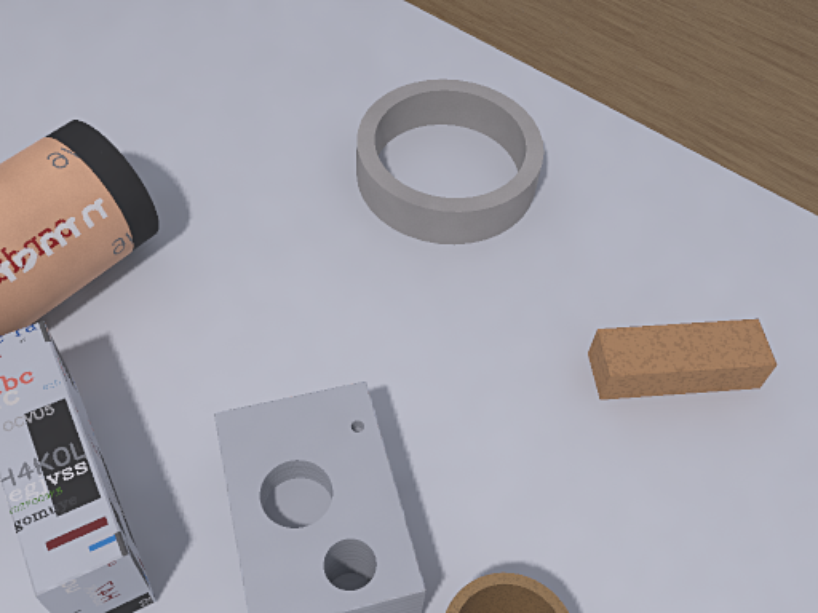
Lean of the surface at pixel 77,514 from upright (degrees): 90 deg
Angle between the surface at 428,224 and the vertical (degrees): 0 deg
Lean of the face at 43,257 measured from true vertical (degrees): 28 deg
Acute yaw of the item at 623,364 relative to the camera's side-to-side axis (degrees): 6 deg
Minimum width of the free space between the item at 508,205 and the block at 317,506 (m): 0.105 metres
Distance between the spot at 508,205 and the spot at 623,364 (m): 0.099 metres
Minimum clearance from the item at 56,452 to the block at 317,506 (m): 0.033 metres
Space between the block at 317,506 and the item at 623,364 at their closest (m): 0.102 metres
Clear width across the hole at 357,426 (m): 0.005 metres
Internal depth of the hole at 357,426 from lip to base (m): 0.005 metres
